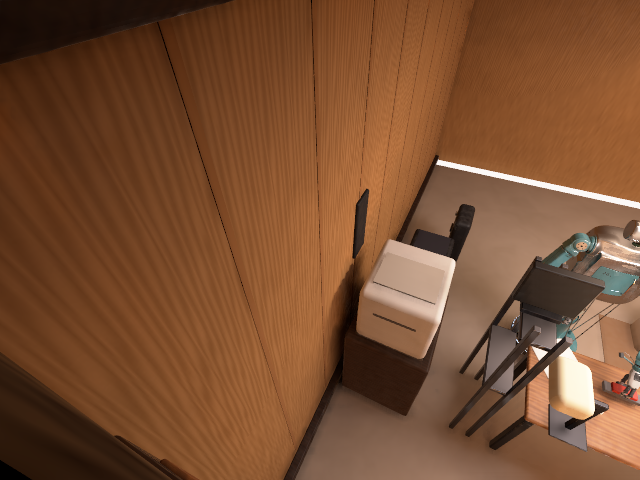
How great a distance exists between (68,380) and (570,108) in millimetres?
5216

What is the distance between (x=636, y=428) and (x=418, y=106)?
2.43 m

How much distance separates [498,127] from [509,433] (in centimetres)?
387.5

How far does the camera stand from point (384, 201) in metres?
2.46

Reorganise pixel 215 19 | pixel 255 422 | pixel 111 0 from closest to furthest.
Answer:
1. pixel 111 0
2. pixel 215 19
3. pixel 255 422

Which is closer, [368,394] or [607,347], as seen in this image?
[368,394]

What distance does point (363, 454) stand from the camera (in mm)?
2317

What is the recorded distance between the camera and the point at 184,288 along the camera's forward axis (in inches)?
27.44

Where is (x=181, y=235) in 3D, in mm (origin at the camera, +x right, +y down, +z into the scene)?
(-278, -9, 641)

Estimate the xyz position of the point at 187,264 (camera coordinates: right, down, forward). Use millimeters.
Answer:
(-283, 52, 683)

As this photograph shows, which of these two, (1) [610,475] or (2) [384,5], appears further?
(1) [610,475]

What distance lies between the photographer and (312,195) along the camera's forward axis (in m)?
1.17

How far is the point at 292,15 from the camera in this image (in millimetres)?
749

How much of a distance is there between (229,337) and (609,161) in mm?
5243

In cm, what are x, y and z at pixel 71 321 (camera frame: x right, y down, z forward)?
(-38.0, 12.5, 48.8)

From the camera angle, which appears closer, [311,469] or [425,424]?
[311,469]

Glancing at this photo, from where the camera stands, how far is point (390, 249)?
6.565 ft

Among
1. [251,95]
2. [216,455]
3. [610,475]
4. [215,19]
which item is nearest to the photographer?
[215,19]

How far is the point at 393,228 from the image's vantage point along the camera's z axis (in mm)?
3360

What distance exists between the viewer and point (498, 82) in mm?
4090

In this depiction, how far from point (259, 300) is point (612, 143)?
16.446 ft

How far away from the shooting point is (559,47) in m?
3.62

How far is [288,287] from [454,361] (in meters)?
2.20
